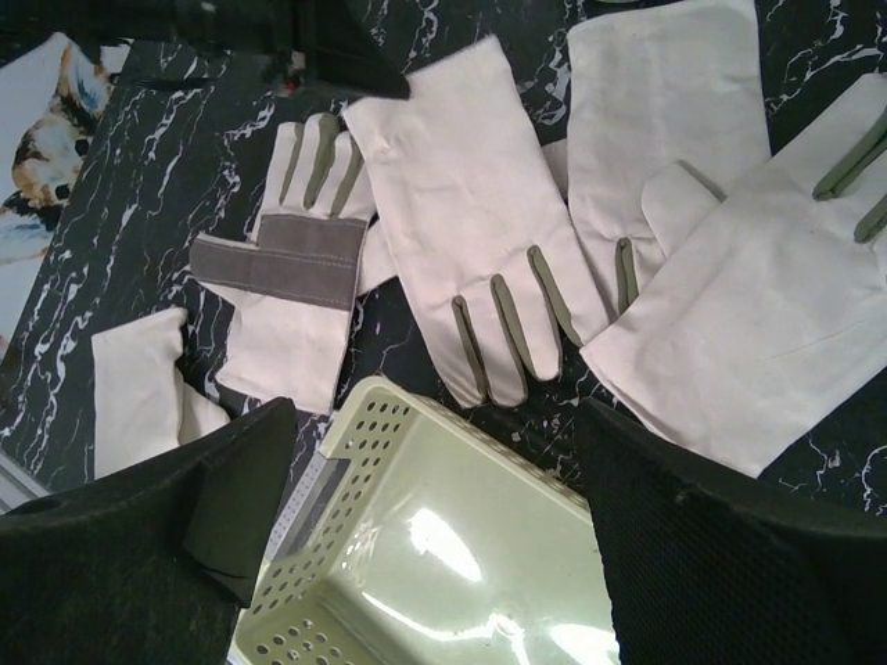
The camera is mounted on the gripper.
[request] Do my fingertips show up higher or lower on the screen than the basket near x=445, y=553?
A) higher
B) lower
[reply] A
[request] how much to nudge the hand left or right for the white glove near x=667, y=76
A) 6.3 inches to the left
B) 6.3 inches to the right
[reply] B
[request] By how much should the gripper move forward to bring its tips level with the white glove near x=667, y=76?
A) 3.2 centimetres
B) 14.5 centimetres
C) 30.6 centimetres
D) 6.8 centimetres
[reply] C
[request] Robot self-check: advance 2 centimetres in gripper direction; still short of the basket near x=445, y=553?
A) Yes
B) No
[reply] A
